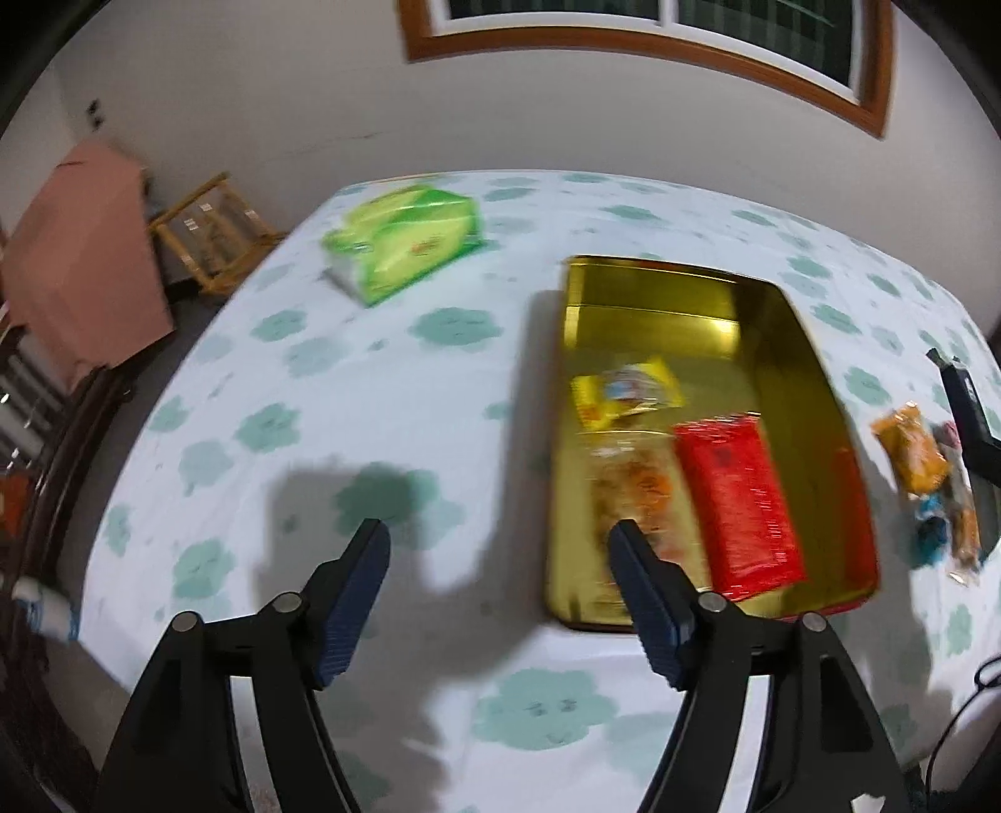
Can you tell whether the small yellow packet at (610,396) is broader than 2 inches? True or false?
false
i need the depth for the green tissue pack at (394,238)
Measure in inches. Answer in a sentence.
The depth is 11.8 inches.
